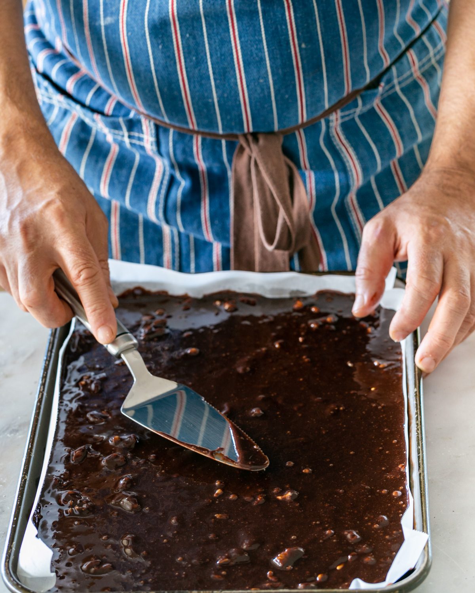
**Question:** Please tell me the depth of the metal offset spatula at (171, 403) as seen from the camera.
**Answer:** 810 mm

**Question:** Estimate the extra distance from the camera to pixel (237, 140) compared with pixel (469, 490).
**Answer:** 183 mm

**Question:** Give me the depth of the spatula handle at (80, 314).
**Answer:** 834 mm

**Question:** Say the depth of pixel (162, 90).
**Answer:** 914 mm

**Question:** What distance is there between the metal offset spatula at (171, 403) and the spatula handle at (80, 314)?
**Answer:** 103 mm

